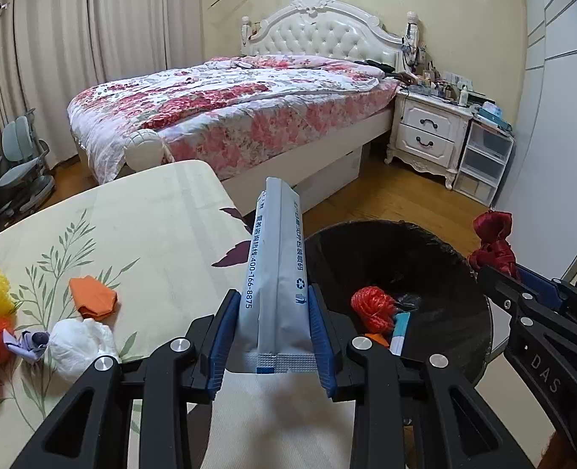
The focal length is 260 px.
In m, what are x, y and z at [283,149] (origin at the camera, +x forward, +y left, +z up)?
(0.890, 0.015, 0.302)

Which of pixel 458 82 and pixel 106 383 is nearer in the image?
pixel 106 383

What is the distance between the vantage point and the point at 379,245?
1.213 ft

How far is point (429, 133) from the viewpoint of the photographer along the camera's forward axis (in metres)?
1.441

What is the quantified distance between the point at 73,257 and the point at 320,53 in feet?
7.935

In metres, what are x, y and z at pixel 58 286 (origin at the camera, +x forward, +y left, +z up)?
(0.169, 0.215, -0.051)

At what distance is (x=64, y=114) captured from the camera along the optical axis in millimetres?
1651

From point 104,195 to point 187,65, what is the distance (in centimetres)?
310.2

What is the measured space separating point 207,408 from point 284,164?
888mm

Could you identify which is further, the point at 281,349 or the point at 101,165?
the point at 101,165

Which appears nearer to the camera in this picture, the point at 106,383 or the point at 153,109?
the point at 106,383

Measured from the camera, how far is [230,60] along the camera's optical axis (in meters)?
1.894

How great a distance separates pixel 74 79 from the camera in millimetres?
1541

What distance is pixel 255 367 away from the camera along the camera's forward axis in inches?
3.74

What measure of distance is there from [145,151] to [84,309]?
1.416 feet

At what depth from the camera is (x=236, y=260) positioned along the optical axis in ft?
0.703

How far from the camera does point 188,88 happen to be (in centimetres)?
84.1

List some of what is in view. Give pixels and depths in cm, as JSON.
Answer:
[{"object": "grey packet", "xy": [275, 281], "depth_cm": 11.0}]
